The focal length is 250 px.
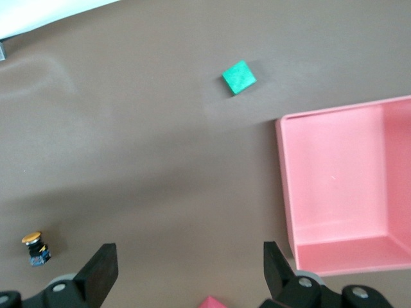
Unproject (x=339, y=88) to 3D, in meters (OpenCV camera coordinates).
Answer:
(0.278, -0.140, 0.516)

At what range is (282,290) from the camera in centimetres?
10.1

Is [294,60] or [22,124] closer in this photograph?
[294,60]

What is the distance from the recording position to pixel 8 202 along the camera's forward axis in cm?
62.4

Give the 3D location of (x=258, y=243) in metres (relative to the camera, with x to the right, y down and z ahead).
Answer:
(0.123, 0.213, 0.595)

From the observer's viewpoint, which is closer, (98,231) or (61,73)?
(61,73)

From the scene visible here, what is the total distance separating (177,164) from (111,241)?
26.4cm

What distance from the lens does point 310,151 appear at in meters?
0.544

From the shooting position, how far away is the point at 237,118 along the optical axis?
0.545 metres

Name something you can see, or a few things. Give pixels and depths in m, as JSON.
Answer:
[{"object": "bin", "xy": [285, 186], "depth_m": 0.498}]

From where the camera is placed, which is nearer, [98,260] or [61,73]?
[98,260]

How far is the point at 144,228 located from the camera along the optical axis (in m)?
0.609

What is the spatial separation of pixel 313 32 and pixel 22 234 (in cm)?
84.3

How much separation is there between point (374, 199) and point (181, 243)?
1.495 feet

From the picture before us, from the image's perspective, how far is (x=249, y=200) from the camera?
577 millimetres

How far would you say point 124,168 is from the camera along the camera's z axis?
585mm

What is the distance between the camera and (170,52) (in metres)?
0.529

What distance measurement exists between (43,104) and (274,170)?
21.70 inches
